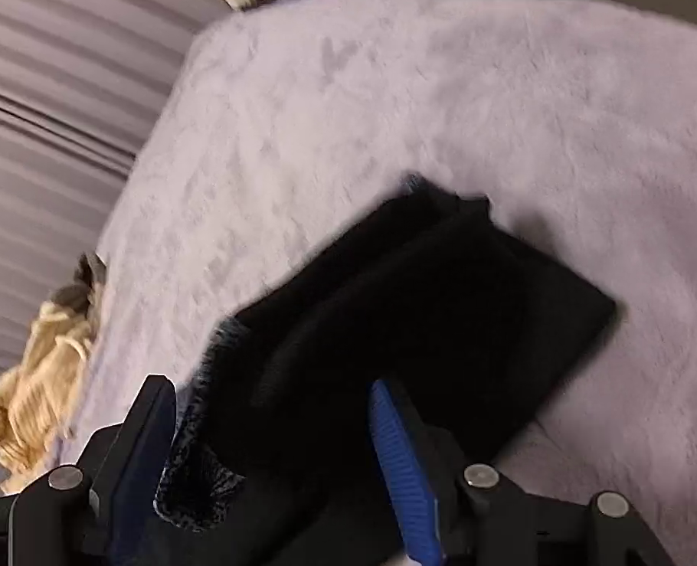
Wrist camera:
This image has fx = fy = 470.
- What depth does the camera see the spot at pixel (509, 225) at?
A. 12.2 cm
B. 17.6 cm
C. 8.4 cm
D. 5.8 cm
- B
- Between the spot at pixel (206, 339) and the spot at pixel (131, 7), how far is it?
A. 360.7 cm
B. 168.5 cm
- B
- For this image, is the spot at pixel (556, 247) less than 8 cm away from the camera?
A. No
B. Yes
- A
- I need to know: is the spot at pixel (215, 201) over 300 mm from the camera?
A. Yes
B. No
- A
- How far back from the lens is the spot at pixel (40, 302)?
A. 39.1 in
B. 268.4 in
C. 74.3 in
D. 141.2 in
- C
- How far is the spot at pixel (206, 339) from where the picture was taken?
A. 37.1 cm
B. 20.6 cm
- A
